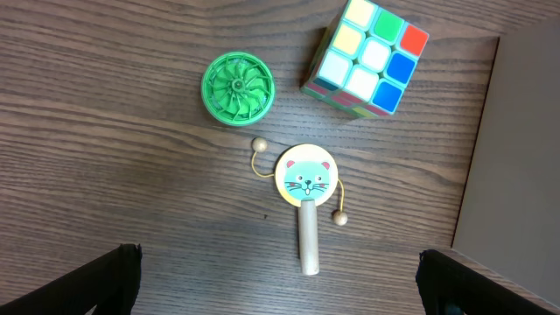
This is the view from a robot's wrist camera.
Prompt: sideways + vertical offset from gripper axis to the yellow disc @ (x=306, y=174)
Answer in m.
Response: It's 0.020 metres right and 0.037 metres down in the gripper's frame.

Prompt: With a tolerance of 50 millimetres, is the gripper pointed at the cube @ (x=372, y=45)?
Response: No.

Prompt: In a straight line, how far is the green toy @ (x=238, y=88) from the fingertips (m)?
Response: That's about 0.134 metres.

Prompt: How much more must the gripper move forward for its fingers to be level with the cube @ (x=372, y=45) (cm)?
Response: 11.6 centimetres or so.

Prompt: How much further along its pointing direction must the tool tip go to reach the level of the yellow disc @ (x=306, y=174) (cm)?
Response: 12.4 centimetres from the fingertips.

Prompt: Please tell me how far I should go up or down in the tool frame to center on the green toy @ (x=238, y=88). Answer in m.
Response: The gripper's vertical error to the green toy @ (x=238, y=88), expressed in its own frame, is 0.029 metres up.

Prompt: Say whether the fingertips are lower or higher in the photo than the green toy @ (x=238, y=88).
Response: The fingertips are lower in the photo.

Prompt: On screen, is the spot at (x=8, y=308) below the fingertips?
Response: Yes.

